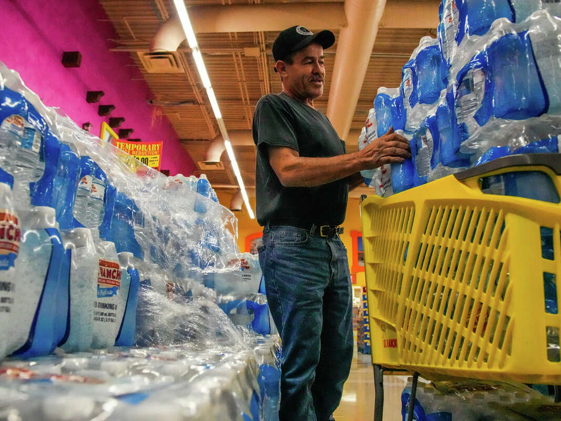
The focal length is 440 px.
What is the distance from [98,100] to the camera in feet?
20.8

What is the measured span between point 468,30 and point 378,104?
1.76 ft

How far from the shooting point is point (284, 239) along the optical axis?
161 centimetres

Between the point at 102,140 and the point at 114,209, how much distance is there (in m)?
0.45

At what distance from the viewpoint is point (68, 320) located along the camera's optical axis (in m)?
1.09

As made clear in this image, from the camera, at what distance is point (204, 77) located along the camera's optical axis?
6417mm

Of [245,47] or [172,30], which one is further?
[245,47]

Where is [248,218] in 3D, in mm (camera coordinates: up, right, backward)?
(-319, -1231, -17392)

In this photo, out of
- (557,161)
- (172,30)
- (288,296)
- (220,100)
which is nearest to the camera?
(557,161)

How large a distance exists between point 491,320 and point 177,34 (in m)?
6.26

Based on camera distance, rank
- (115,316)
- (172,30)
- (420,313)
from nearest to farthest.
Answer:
1. (420,313)
2. (115,316)
3. (172,30)

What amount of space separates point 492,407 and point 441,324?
53 cm

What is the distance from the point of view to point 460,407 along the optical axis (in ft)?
4.42

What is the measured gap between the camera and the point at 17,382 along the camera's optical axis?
620 millimetres

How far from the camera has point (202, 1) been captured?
21.3 ft

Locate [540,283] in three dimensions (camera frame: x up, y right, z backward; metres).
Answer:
(-0.13, 0.46, -0.78)

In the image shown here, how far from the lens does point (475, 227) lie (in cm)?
100

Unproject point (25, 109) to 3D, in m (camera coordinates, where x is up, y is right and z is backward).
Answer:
(0.24, -0.60, -1.06)

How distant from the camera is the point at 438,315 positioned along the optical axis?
3.26 feet

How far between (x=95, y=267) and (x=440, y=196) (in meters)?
0.89

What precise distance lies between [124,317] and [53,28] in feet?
16.4

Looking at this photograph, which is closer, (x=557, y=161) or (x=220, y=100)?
(x=557, y=161)

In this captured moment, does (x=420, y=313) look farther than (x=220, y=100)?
No
